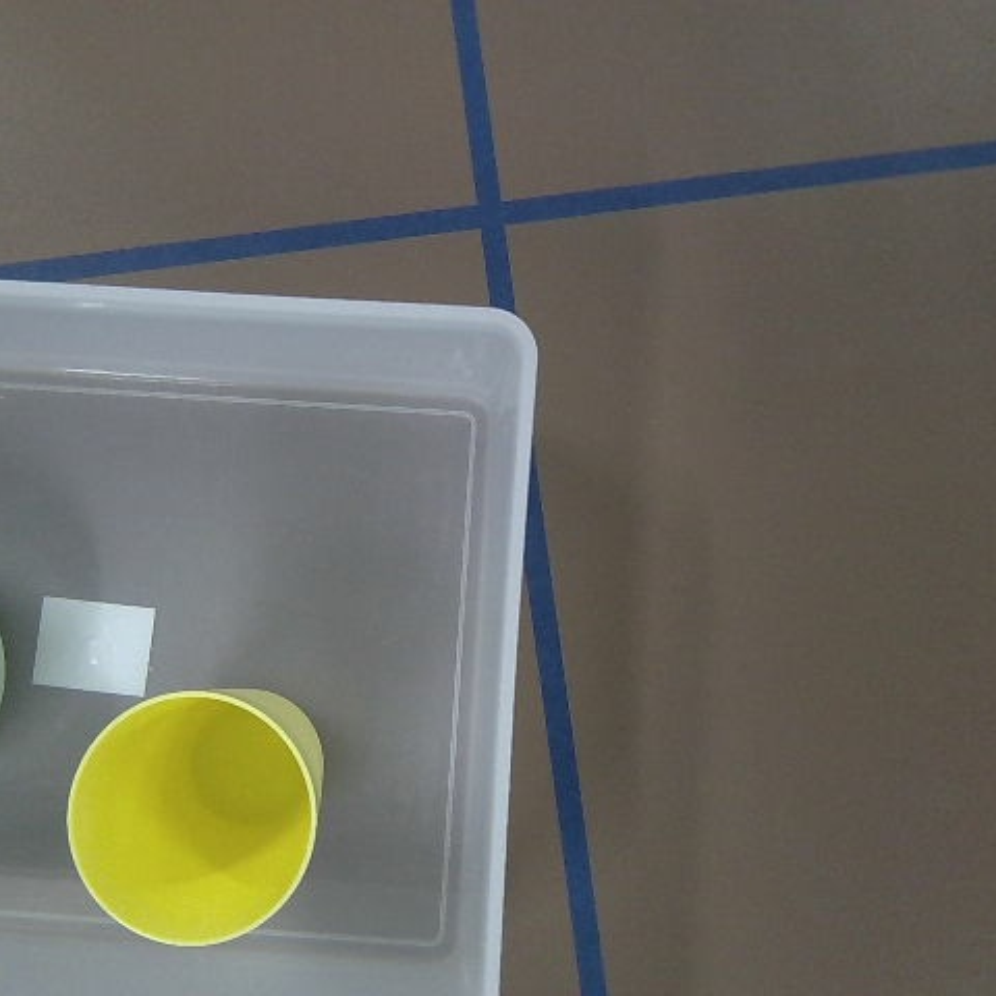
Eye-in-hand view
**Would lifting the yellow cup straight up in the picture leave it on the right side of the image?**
No

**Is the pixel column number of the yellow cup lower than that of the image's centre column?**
Yes

